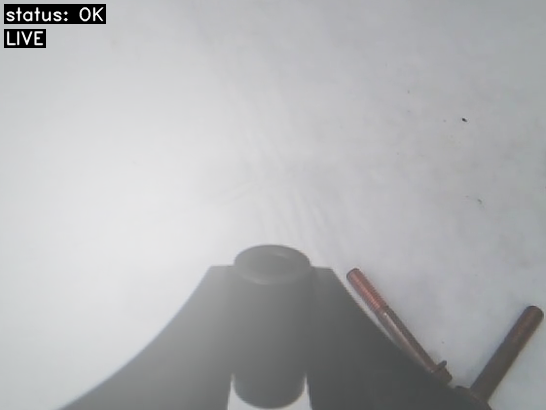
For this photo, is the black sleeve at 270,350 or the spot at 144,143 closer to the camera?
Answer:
The black sleeve at 270,350
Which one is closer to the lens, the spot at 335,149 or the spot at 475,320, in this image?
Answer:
The spot at 475,320
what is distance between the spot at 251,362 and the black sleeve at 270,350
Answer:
6 mm
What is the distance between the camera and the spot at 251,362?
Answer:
113 mm
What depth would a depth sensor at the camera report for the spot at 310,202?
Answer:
307 mm
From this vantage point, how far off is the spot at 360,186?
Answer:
311 mm
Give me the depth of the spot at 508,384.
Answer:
263 mm
